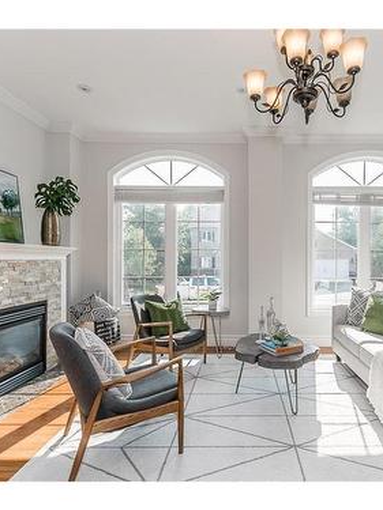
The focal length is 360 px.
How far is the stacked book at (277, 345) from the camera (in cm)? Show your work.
Edges: (257, 345), (303, 345)
Physical span ≈ 39.0 cm
Apparent span = 303 - 257 = 46 px
Distance = focal length × physical span / apparent span = 360 × 39.0 / 46 = 305.2 cm
